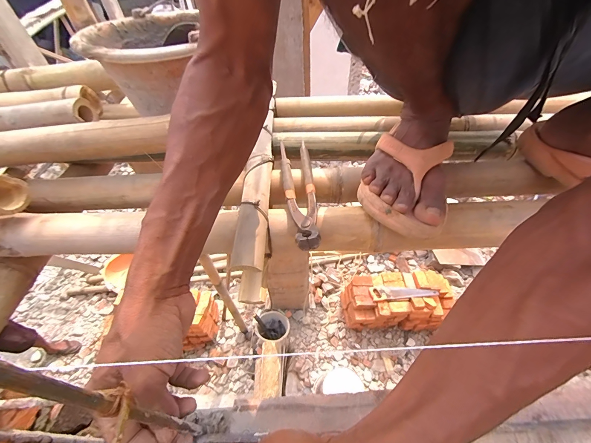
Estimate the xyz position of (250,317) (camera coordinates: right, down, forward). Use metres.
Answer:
(-0.385, 0.823, 2.329)

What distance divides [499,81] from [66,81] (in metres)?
0.758

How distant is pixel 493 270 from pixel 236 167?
0.245m

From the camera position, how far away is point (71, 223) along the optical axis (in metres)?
0.364

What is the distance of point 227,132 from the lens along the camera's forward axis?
0.268 metres

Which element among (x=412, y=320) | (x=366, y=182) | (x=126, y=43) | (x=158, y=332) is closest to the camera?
(x=158, y=332)

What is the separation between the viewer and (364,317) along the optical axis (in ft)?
6.524

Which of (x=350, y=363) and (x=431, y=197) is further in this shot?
(x=350, y=363)

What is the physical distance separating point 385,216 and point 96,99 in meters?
0.572

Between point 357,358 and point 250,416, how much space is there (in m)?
2.039

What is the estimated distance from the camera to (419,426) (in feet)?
0.545

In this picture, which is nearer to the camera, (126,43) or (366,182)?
(366,182)

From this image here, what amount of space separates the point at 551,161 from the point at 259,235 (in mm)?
420

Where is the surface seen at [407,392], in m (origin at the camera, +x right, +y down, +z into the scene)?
(0.077, 0.119, 0.189)

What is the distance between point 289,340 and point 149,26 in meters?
2.107

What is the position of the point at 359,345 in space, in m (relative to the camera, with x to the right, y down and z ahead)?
(0.506, 0.986, 2.159)

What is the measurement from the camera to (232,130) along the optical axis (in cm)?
27.1

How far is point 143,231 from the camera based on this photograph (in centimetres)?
24.0

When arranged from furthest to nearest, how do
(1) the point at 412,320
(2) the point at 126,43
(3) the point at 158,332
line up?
1. (1) the point at 412,320
2. (2) the point at 126,43
3. (3) the point at 158,332

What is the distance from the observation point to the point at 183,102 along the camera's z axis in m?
0.259

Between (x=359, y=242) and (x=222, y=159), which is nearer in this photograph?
(x=222, y=159)

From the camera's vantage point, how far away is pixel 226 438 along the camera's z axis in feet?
0.829

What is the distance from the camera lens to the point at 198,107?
25.6cm
